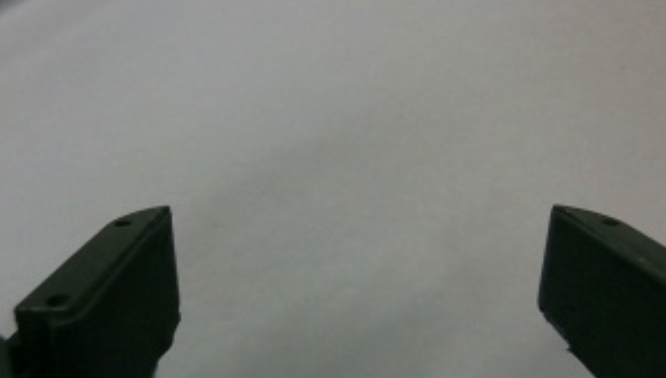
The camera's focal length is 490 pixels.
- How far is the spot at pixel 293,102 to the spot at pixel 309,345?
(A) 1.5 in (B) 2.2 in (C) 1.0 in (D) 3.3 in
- (D)
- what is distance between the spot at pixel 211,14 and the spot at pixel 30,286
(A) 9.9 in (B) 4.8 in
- (B)
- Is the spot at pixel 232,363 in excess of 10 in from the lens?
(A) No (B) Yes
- (A)
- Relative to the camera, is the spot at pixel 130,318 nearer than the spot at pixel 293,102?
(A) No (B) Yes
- (B)
